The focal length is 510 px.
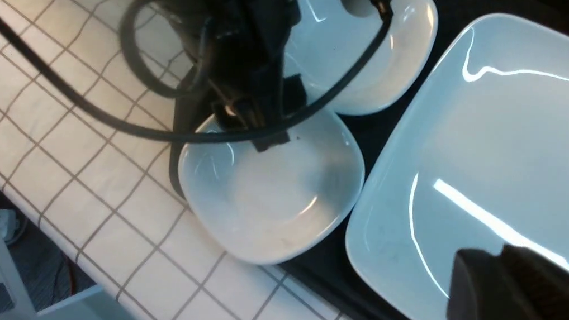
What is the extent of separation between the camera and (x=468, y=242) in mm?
356

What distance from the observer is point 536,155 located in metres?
0.364

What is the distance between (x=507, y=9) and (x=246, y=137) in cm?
25.7

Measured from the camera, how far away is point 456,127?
1.249 ft

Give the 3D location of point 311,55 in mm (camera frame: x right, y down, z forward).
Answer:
(22, -86, 413)

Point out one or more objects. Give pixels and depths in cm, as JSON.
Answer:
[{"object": "gridded tabletop", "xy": [51, 54], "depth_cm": 46.7}, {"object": "plate", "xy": [527, 155], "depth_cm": 36.6}]

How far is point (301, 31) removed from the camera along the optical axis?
1.369 feet

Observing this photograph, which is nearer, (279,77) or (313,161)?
(279,77)

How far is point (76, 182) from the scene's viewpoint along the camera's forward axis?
1.403 feet

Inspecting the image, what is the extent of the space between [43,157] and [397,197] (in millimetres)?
296

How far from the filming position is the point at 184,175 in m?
0.380

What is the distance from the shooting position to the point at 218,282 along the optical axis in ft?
1.260

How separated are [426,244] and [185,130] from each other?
20.2 centimetres

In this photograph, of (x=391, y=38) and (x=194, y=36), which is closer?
(x=194, y=36)

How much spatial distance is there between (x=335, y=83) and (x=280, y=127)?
0.121 m

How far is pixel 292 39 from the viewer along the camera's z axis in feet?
1.363

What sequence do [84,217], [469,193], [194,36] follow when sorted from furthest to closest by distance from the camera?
[84,217], [469,193], [194,36]

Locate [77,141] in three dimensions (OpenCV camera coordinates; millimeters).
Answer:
(-174, -16, 438)
